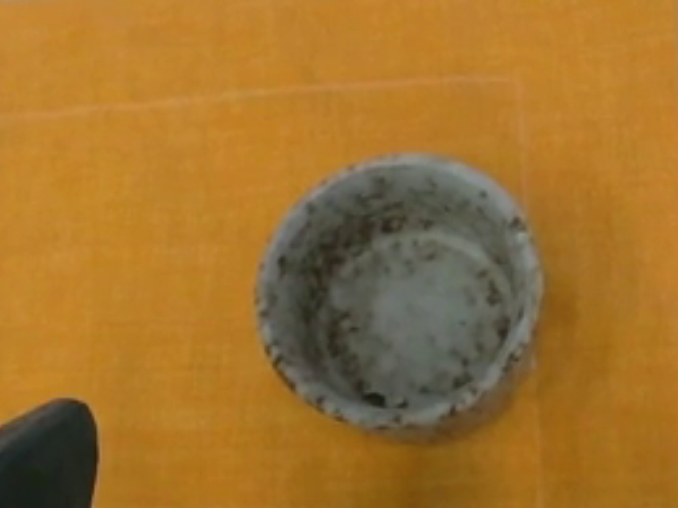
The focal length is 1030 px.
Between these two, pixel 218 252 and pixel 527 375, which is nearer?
pixel 527 375

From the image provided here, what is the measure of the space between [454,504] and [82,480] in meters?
0.142

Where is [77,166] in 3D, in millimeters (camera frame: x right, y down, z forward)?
(-82, -28, 334)

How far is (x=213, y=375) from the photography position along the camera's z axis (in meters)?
0.297

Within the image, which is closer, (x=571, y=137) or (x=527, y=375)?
(x=527, y=375)

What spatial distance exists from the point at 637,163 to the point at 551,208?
0.092 ft

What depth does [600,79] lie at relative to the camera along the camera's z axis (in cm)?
30.2

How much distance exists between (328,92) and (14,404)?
0.132 m

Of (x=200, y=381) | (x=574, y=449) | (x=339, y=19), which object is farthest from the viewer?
(x=339, y=19)

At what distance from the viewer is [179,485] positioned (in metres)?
0.287

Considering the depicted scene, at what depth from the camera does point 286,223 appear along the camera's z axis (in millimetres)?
268

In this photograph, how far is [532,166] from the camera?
11.71 inches

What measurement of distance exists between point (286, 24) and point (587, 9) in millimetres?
96

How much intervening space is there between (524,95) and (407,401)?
0.100m

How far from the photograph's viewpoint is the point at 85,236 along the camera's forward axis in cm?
32.3

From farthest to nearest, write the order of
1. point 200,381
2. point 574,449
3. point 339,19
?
point 339,19
point 200,381
point 574,449

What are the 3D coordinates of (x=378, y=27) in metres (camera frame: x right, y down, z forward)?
(0.013, -0.071, 0.327)

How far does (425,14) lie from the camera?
32.5 cm

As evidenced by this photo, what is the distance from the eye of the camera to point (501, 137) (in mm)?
303

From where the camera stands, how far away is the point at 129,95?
340 mm

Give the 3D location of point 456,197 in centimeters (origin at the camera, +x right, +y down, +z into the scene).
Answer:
(3.1, -1.5, 26.9)

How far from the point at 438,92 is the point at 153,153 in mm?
92
